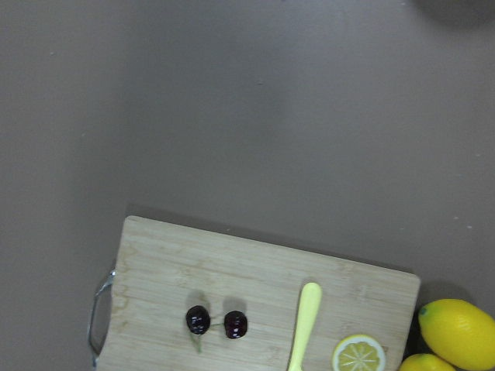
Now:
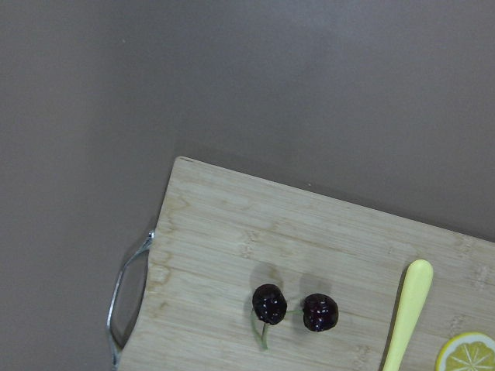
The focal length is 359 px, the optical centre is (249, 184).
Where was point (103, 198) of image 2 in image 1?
[78, 248]
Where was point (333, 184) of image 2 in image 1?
[246, 228]
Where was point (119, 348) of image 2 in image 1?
[97, 355]
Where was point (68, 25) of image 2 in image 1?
[44, 127]
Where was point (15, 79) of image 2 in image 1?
[10, 168]
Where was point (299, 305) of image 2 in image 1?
[223, 319]
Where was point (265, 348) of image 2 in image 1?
[200, 351]
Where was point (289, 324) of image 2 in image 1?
[217, 333]
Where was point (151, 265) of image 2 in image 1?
[114, 295]
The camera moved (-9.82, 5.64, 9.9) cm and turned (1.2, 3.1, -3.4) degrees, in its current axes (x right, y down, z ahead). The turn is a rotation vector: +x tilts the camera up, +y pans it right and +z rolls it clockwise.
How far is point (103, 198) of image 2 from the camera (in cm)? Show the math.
Same point in image 1: (78, 248)
Lens distortion: small
Without the rotation = (78, 248) rotated by (-1.2, -3.1, 3.4) degrees = (49, 247)
Disparity in x = 49 - 103 = -54 px
Pixels from centre = 49 - 249 = -200 px
Depth = (focal length · move right - pixels from centre · move ahead) / disparity = (359 · (-9.82) - (-200) · 9.9) / (-54) = (-3525.38 - (-1980)) / (-54) = -1545.38 / (-54) = 28.6 cm
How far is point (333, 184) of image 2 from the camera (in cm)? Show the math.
Same point in image 1: (246, 228)
Lens distortion: small
Without the rotation = (246, 228) rotated by (-1.2, -3.1, 3.4) degrees = (224, 235)
Disparity in x = 224 - 333 = -109 px
Pixels from centre = 224 - 249 = -25 px
Depth = (focal length · move right - pixels from centre · move ahead) / disparity = (359 · (-9.82) - (-25) · 9.9) / (-109) = (-3525.38 - (-247.5)) / (-109) = -3277.88 / (-109) = 30.1 cm
